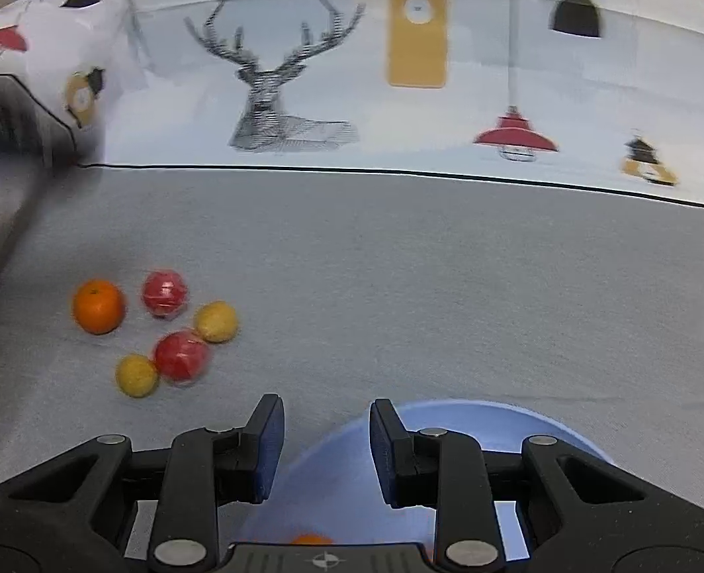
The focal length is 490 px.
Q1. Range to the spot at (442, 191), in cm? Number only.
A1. 39.4

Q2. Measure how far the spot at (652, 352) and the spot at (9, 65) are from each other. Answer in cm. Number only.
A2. 57.0

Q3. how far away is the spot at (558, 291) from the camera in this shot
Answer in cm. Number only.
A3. 31.5

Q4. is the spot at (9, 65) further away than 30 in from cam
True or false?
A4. False.

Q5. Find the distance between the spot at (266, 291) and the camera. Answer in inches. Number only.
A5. 13.0

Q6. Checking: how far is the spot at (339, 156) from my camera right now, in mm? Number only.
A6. 433

